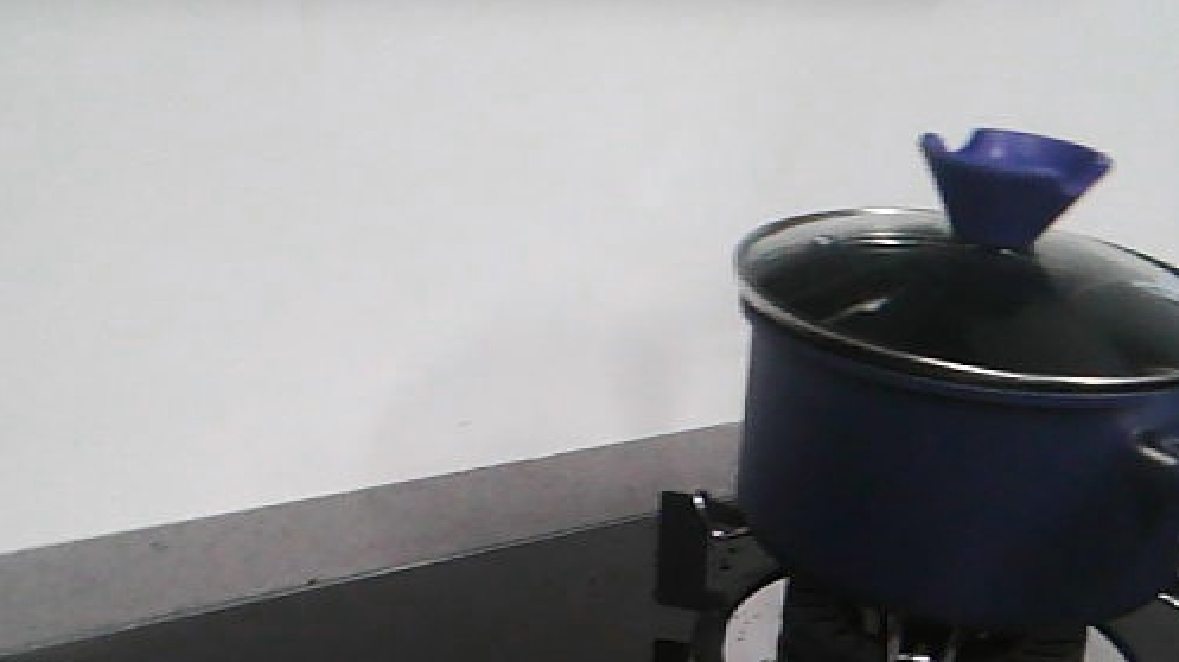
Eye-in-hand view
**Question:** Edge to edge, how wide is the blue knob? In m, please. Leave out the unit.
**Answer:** 0.045

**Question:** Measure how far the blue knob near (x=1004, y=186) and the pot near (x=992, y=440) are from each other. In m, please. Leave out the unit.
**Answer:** 0.086

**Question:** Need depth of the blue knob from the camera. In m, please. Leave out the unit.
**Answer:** 0.365

